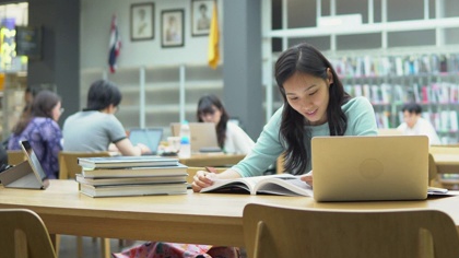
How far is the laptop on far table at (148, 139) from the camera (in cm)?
777.3
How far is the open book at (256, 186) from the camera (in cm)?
242.4
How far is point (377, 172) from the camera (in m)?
2.096
